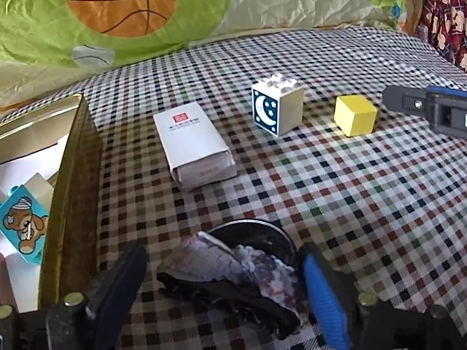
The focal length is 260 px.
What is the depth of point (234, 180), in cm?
18.4
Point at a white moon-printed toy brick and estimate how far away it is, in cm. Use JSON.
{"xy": [277, 108], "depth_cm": 19.5}
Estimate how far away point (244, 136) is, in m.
0.217
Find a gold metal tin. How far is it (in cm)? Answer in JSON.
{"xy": [71, 186], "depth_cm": 13.9}
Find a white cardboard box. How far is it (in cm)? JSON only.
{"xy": [195, 147], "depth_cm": 17.3}
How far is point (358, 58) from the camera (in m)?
0.332
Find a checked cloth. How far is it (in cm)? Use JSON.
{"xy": [359, 212], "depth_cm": 15.3}
